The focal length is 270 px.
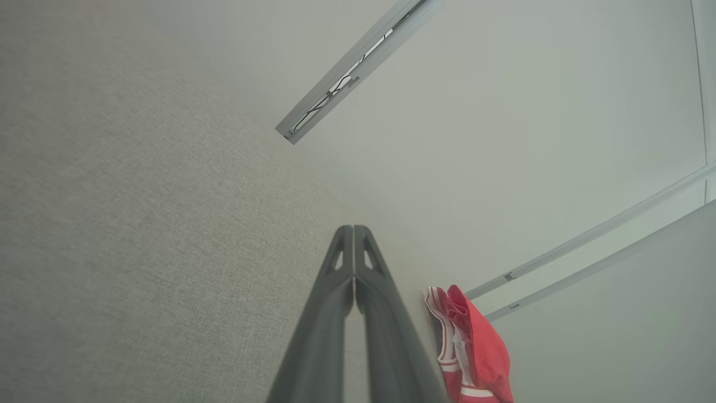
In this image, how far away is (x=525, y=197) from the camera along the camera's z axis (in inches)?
31.72

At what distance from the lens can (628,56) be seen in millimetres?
565

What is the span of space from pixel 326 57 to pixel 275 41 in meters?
0.122

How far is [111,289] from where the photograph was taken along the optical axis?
0.508 feet

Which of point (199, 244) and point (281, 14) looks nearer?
point (199, 244)

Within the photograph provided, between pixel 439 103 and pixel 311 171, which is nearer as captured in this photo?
pixel 311 171

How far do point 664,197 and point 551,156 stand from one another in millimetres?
354

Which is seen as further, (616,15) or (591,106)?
(591,106)

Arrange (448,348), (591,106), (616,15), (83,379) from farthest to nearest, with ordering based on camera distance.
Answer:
(591,106) > (616,15) > (448,348) > (83,379)

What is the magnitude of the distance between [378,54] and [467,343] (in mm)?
661

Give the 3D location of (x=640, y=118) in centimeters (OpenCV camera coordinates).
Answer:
(68.0, -23.0, 62.3)

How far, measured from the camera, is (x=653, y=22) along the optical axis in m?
0.511

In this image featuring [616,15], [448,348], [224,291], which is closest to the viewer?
[224,291]

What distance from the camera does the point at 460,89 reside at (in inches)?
28.18

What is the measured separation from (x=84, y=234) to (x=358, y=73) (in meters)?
0.674

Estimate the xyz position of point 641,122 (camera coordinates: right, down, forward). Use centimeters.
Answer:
(68.8, -22.2, 62.7)

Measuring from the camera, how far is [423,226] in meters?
1.020

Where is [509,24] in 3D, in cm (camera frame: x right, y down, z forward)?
(33.3, -41.9, 58.5)

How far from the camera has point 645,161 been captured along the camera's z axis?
690mm

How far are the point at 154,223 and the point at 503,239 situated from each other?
96.5 centimetres

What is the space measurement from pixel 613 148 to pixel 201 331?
95.0cm

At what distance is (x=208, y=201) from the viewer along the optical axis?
0.796ft

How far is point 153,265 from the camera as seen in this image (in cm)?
18.0
